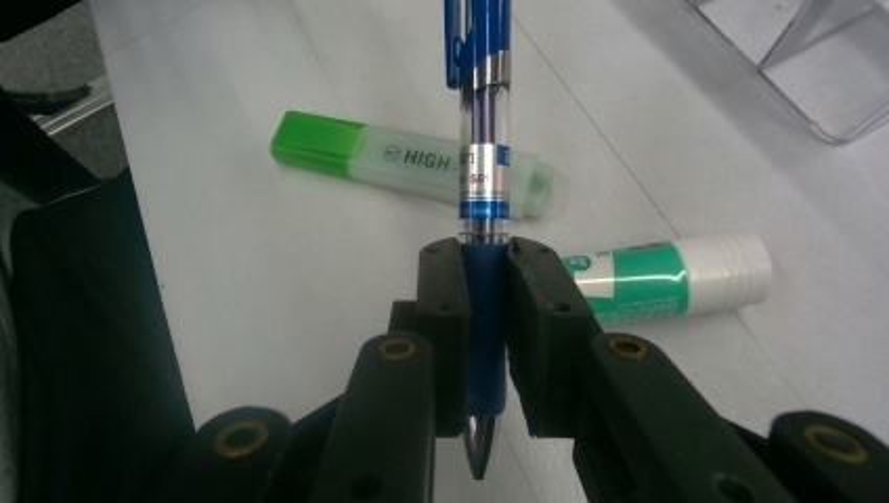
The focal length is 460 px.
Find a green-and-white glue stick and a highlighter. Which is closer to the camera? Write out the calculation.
Green-and-white glue stick: at (695, 275), depth ≈ 14.1 cm
Highlighter: at (386, 158), depth ≈ 18.4 cm
Depths: 14.1 < 18.4
Closer: green-and-white glue stick
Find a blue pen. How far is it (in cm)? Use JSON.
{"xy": [476, 24], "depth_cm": 8.9}
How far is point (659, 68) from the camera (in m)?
0.193
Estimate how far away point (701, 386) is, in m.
0.153
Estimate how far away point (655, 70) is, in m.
0.193
